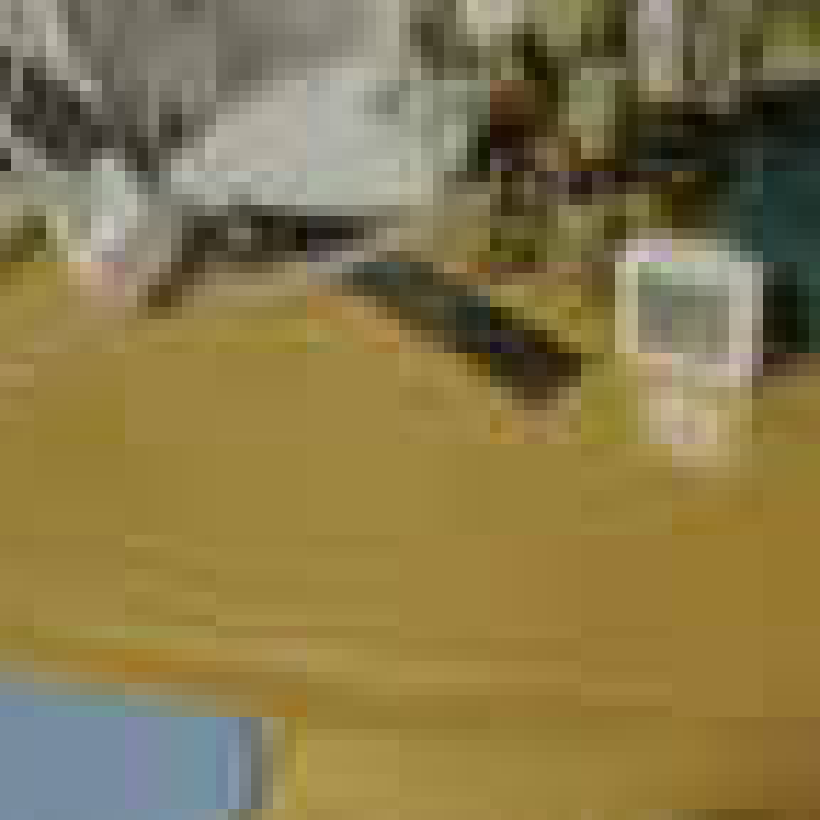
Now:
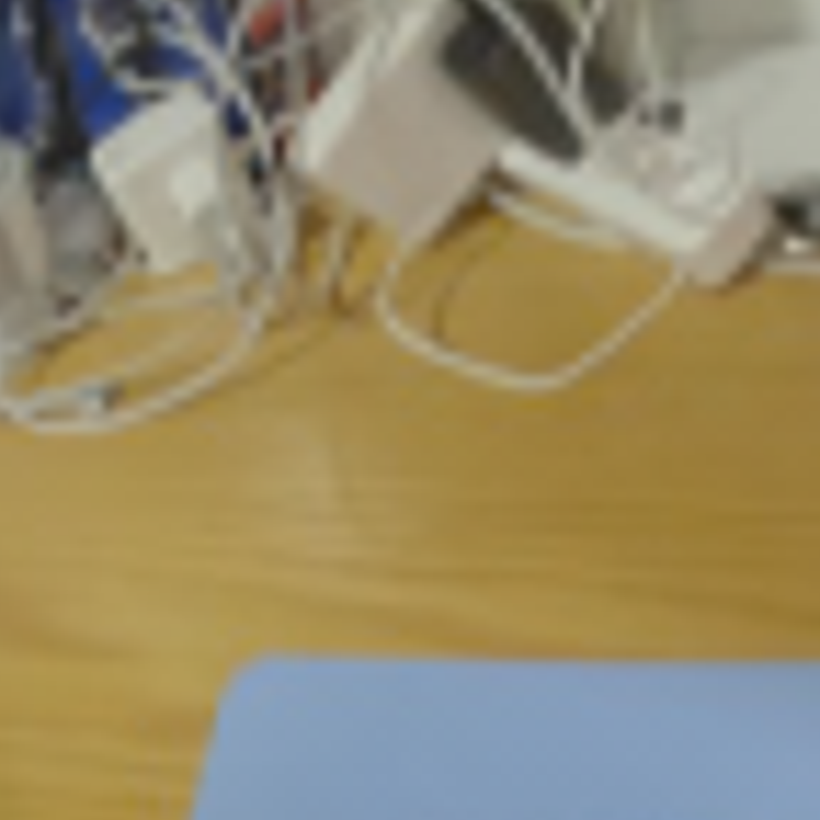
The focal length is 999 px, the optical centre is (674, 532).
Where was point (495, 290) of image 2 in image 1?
[6, 316]
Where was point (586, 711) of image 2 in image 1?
out of view
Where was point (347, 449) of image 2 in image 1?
out of view
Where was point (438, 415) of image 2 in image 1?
out of view
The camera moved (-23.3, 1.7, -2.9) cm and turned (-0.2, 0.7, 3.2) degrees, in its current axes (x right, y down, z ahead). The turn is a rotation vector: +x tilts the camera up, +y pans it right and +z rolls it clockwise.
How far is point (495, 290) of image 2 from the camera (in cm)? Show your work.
Same point in image 1: (6, 316)
Lens distortion: too large to triangulate
Depth ~ 38.2 cm
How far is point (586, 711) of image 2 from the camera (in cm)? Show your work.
Same point in image 1: out of view, so can't triangulate
Depth ~ 26.1 cm
